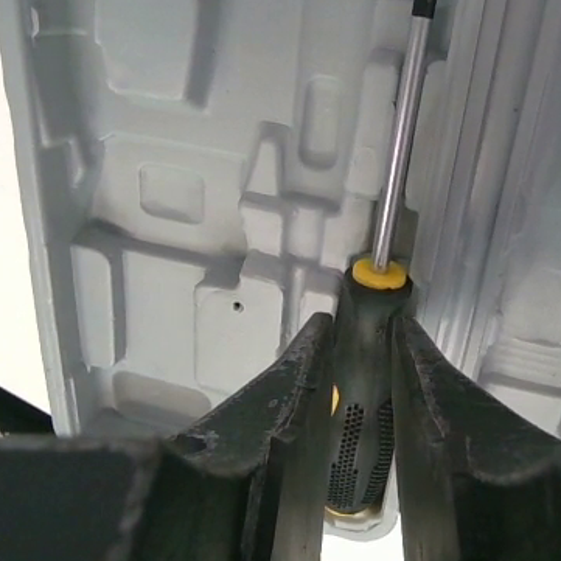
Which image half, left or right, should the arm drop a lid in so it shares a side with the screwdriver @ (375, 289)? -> right
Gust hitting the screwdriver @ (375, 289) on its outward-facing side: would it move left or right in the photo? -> left
